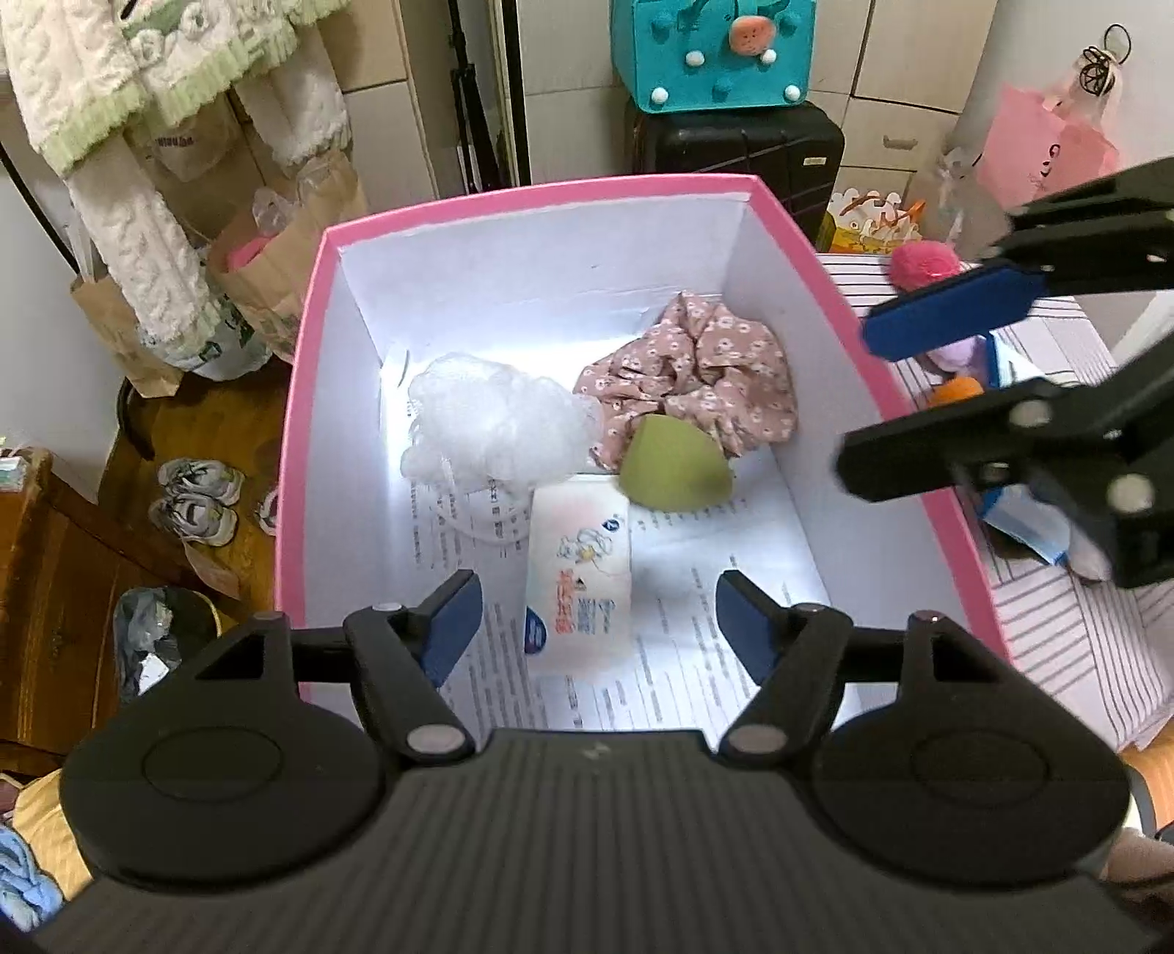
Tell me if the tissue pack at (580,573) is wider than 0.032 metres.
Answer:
Yes
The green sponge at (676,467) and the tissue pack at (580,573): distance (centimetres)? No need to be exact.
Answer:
6 centimetres
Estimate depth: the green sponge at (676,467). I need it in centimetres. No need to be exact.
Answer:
23 centimetres
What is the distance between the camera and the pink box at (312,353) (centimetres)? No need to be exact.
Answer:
18 centimetres
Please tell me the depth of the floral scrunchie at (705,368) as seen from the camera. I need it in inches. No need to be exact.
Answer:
10 inches
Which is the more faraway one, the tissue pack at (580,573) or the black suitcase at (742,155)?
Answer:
The black suitcase
